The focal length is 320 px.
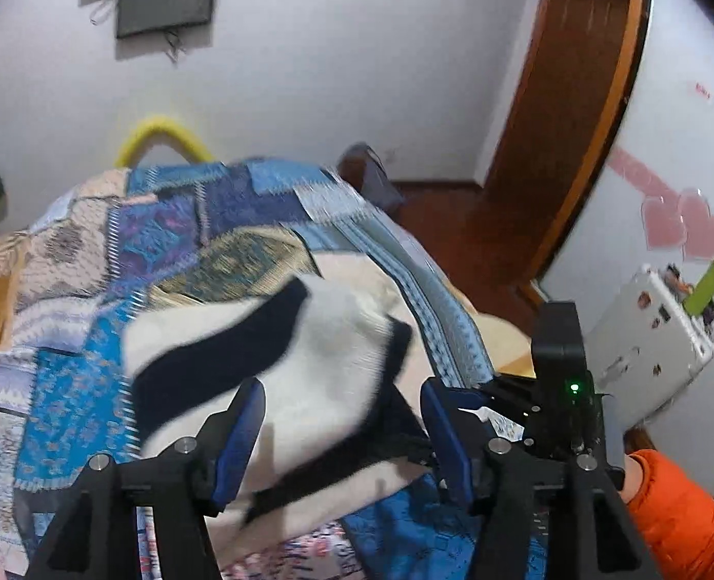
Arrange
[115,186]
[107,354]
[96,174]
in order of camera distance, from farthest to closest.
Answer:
1. [96,174]
2. [115,186]
3. [107,354]

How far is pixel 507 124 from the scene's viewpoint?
1.825 m

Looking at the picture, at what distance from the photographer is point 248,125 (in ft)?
4.127

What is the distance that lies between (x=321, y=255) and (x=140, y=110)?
120.2 centimetres

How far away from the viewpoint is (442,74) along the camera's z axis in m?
1.494

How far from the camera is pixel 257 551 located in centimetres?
15.6

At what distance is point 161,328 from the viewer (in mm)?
285

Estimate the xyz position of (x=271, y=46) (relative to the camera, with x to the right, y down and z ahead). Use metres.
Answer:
(-0.352, -1.064, 1.027)

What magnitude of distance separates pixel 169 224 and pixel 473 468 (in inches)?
24.19

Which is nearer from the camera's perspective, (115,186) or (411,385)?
(411,385)

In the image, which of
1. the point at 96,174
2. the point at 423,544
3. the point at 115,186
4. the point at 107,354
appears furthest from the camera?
the point at 96,174

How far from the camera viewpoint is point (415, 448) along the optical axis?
0.655 feet

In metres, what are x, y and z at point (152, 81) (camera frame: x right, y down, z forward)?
(-0.813, -0.869, 0.867)

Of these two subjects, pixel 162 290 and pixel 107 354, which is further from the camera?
pixel 162 290

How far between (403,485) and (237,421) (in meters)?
0.198

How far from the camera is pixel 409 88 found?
4.890ft

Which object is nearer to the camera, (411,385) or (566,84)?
(411,385)

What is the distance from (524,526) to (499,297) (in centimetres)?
151.0

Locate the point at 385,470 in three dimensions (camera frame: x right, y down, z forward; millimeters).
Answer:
(24, 142, 219)

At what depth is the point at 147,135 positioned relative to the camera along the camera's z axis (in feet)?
3.288

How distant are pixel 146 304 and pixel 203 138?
3.865ft

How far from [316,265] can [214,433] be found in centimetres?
34.9

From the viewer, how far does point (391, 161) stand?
1.823 meters
